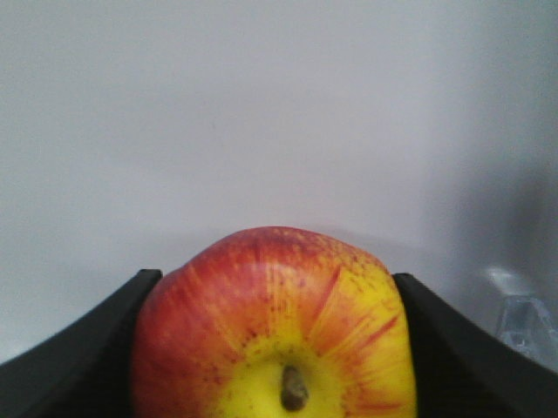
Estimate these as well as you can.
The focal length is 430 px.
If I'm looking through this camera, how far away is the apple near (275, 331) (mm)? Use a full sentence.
The distance from the camera to the apple near (275, 331) is 89 millimeters.

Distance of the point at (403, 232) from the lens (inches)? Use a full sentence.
Relative to the camera, the point at (403, 232) sits at a depth of 6 inches.

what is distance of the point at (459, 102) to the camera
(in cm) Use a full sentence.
In this image, the depth of the point at (459, 102) is roughly 14 centimeters.

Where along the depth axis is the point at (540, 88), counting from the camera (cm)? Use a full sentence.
The point at (540, 88) sits 13 centimeters from the camera.

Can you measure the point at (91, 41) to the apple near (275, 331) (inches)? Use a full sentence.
Between the point at (91, 41) and the apple near (275, 331), the distance is 4 inches.

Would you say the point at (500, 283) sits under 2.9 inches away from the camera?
No.

